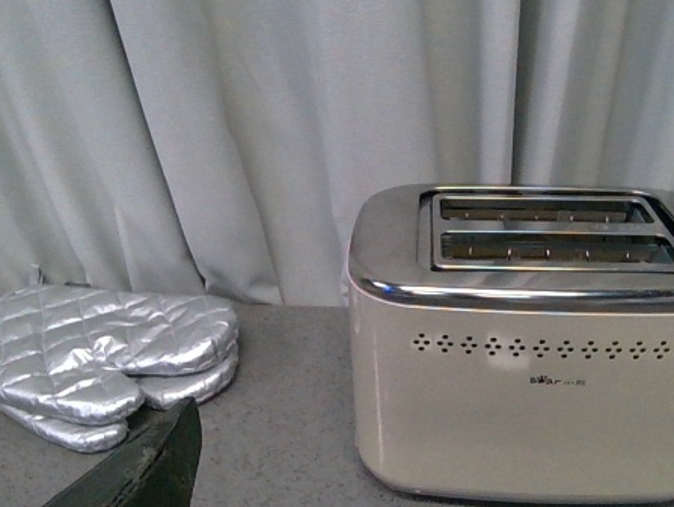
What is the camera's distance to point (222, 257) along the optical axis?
0.615 m

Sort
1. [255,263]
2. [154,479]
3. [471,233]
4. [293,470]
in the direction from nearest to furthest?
[154,479] < [471,233] < [293,470] < [255,263]

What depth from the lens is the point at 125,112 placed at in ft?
1.821

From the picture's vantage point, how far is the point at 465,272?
0.329 meters

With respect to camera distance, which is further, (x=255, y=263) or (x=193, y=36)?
(x=255, y=263)

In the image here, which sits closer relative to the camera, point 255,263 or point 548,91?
point 548,91

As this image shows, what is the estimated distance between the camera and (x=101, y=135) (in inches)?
22.25

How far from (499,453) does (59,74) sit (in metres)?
0.478

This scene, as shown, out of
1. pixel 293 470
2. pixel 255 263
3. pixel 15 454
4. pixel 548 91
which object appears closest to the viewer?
pixel 293 470

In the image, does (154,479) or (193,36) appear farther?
(193,36)

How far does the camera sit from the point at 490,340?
32.6cm

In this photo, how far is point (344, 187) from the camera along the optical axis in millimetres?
560

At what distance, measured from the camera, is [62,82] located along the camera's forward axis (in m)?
0.550

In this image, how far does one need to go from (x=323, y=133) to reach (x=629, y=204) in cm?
26.7

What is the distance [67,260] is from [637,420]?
584mm

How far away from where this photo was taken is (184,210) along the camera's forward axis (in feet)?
1.929

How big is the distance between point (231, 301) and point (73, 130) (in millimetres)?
223

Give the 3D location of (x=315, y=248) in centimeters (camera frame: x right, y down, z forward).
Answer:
(-2.1, -0.5, 62.4)

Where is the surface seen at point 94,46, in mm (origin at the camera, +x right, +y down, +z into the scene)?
(-202, -173, 526)

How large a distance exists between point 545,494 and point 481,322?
0.150m

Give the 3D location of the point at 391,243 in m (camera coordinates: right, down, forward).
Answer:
(0.033, -0.006, 0.366)

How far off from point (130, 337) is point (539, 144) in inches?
15.95

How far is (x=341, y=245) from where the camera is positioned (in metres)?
0.611
